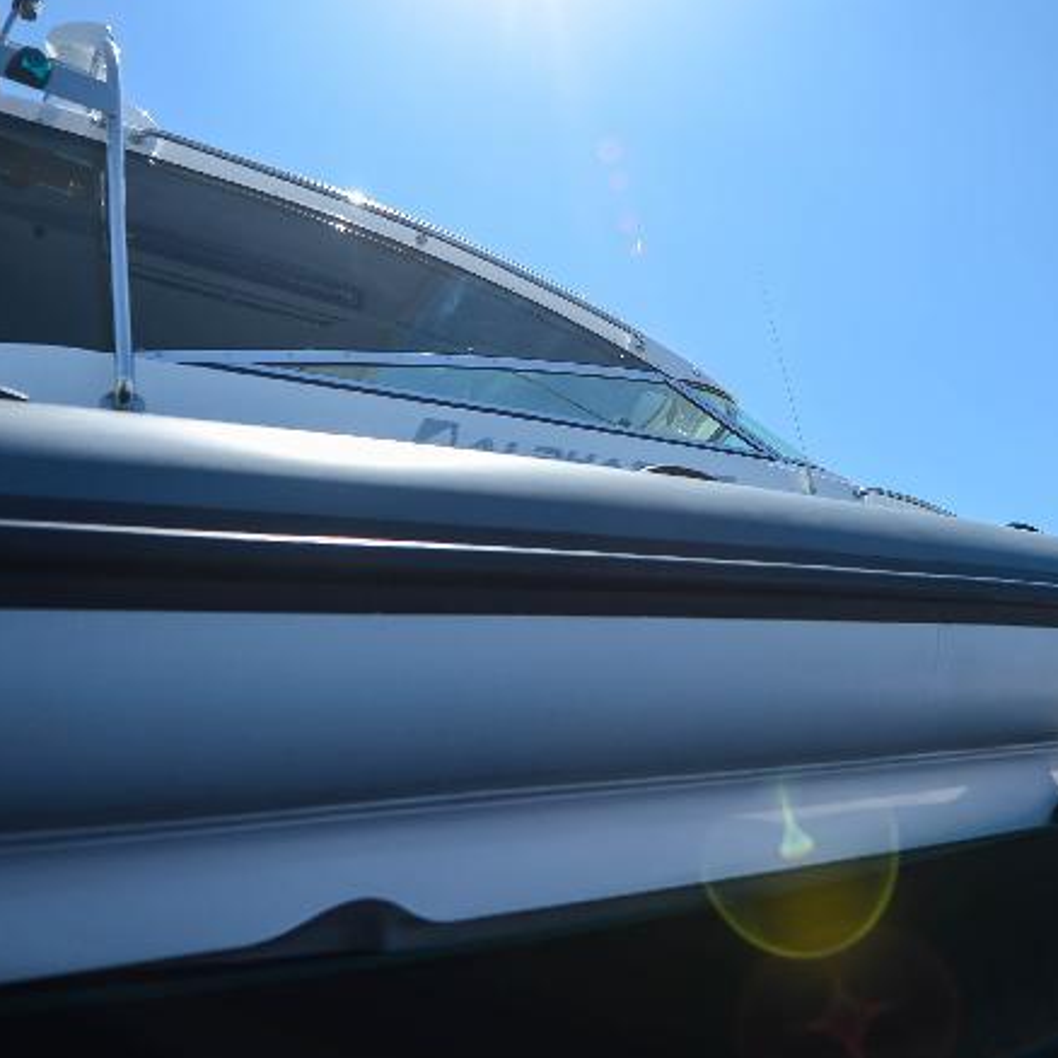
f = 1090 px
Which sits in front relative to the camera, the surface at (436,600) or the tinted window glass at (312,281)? The surface at (436,600), I think.
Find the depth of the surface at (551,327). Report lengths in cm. Roughly 498 cm from the viewpoint.
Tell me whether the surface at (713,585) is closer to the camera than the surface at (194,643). No
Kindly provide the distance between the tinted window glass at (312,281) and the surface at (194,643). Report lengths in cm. ~277 cm
